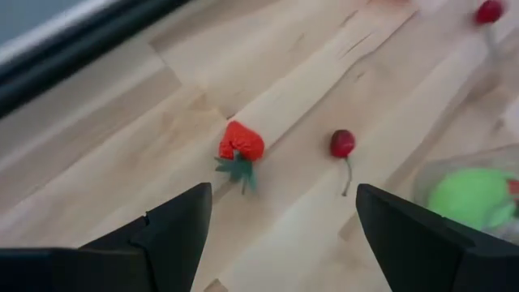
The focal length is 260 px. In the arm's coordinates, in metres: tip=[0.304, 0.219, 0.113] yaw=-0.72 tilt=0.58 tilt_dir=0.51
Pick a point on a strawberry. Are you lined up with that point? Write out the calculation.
Strawberry: pixel (242, 144)
Where the gripper would land: (246, 198)
Error right in the picture ≈ -0.008 m
Error up in the picture ≈ 0.037 m
Picture right, in the arm's axes = (cos(yaw), sin(yaw)) = (cos(-0.72), sin(-0.72)) = (0.752, -0.659)
Picture up, in the arm's axes = (-sin(yaw), cos(yaw)) = (0.659, 0.752)
Move = error right × picture right + error up × picture up = -0.008 × (0.752, -0.659) + 0.037 × (0.659, 0.752) = (0.018, 0.033) m
New position = tip + move = (0.304, 0.219) + (0.018, 0.033) = (0.322, 0.252) m
Length of the move = √(0.018² + 0.033²) = 0.038 m
Lined up (within 0.02 m)? 0.038 ≥ 0.02, so no
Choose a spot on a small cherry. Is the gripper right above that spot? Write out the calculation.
Small cherry: pixel (343, 138)
Where the gripper would land: (246, 198)
Error right in the picture ≈ 0.078 m
Error up in the picture ≈ 0.049 m
Picture right, in the arm's axes = (cos(yaw), sin(yaw)) = (cos(-0.72), sin(-0.72)) = (0.752, -0.659)
Picture up, in the arm's axes = (-sin(yaw), cos(yaw)) = (0.659, 0.752)
Move = error right × picture right + error up × picture up = 0.078 × (0.752, -0.659) + 0.049 × (0.659, 0.752) = (0.091, -0.015) m
New position = tip + move = (0.304, 0.219) + (0.091, -0.015) = (0.395, 0.204) m
Length of the move = √(0.091² + (-0.015)²) = 0.092 m
Lined up (within 0.02 m)? 0.092 ≥ 0.02, so no
